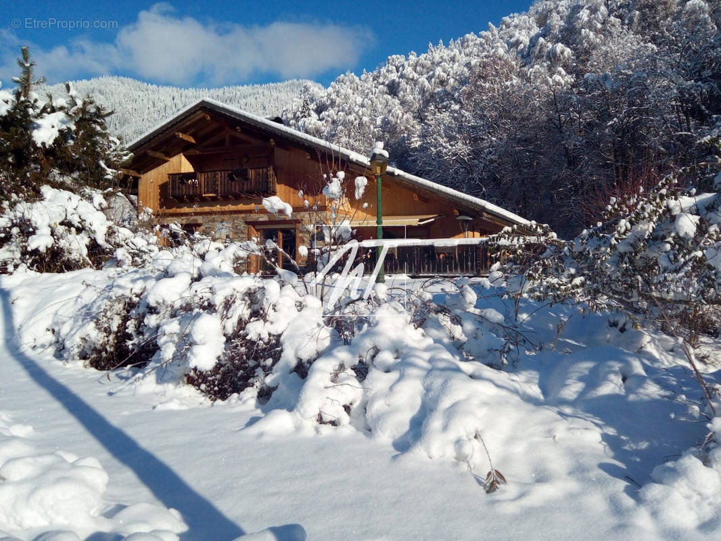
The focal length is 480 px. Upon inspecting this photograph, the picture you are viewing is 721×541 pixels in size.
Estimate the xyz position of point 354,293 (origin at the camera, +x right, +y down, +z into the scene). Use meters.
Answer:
(-0.06, 0.24, 5.07)

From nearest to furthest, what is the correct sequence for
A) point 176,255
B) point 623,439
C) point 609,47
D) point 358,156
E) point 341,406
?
point 623,439 → point 341,406 → point 176,255 → point 358,156 → point 609,47

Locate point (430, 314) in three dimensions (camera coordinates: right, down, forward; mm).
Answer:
(694, 439, 4785)

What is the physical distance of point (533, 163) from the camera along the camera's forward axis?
23094mm

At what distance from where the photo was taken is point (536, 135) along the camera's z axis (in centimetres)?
2300

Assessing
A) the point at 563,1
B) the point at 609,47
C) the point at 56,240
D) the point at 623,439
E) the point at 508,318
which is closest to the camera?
the point at 623,439

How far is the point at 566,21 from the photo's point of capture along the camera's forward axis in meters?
28.1

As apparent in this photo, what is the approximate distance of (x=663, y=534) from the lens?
7.16 ft

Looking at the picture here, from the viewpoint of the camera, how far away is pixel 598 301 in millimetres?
4492

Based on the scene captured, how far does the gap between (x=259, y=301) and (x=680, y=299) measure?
371 centimetres

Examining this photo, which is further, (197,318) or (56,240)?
(56,240)

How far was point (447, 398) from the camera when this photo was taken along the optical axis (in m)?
3.22

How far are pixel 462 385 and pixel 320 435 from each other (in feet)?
3.51

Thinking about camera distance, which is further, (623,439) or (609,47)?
(609,47)

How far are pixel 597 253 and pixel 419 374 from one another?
5.95ft

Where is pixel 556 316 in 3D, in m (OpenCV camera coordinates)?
(2.35, 0.55, 5.78)

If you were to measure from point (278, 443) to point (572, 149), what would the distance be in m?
21.3

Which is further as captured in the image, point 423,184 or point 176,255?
point 423,184

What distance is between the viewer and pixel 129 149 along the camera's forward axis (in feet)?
50.5

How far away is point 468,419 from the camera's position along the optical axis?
3.02 meters

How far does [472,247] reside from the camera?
39.6 ft

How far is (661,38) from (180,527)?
2385 centimetres

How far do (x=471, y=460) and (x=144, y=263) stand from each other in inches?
269
